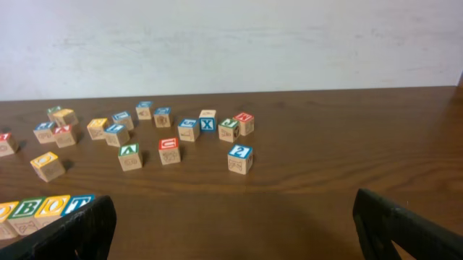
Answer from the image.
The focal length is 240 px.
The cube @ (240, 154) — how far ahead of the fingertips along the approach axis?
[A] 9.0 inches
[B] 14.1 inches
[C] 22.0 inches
A
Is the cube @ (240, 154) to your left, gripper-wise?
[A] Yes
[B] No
B
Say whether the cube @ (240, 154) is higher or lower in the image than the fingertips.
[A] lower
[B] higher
B
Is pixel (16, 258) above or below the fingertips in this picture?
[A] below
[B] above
A
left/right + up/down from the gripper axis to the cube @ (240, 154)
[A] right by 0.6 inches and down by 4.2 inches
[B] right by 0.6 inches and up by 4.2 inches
A
